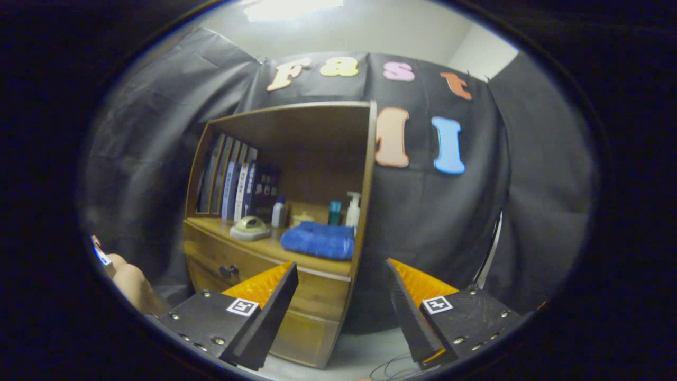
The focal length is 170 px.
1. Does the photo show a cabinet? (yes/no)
Yes.
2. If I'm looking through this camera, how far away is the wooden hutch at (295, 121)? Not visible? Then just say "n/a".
About 45.0 centimetres.
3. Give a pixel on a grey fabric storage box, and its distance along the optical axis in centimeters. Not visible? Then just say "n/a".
n/a
